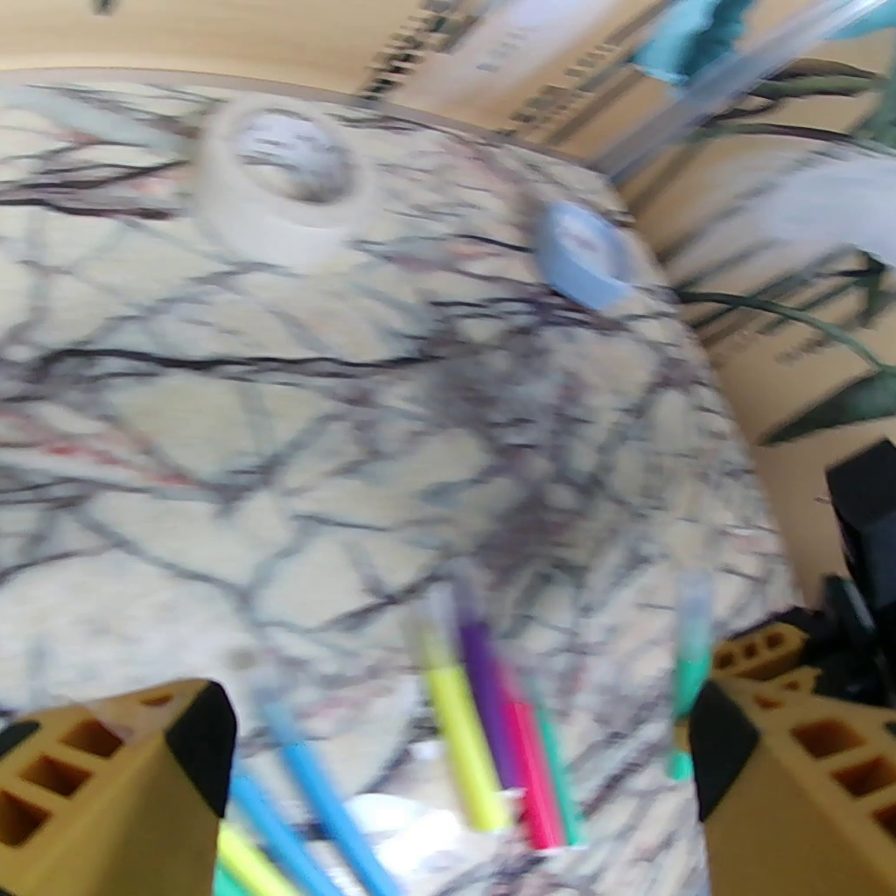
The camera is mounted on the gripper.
> In this photo, which way should my eyes move to go from the red pen at (541, 807) to the green pen at (696, 654), right or left?
A: left
B: right
B
> To help someone find the red pen at (541, 807), should I tell them to look right of the green pen at (696, 654) in the image?
A: yes
B: no
B
